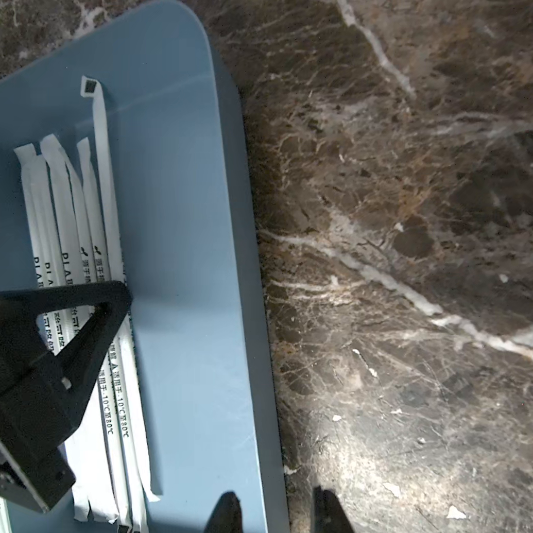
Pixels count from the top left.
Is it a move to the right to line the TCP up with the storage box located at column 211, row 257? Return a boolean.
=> False
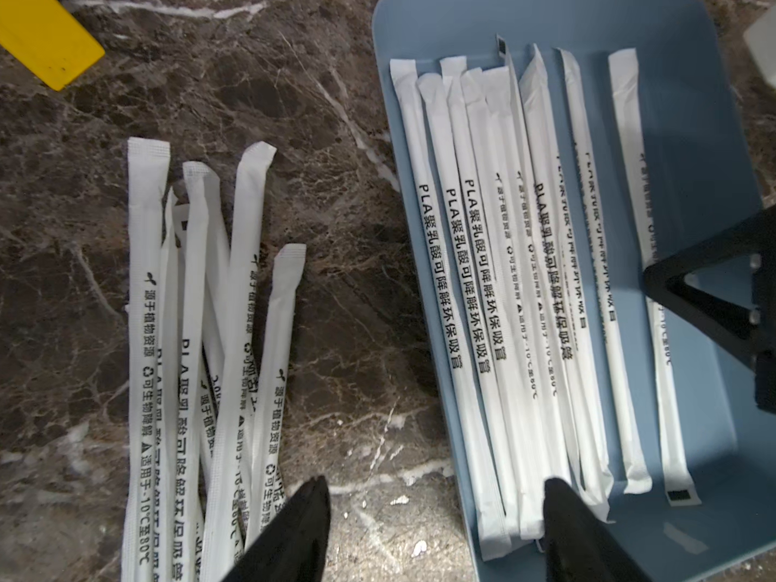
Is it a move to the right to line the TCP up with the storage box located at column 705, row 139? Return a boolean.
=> True
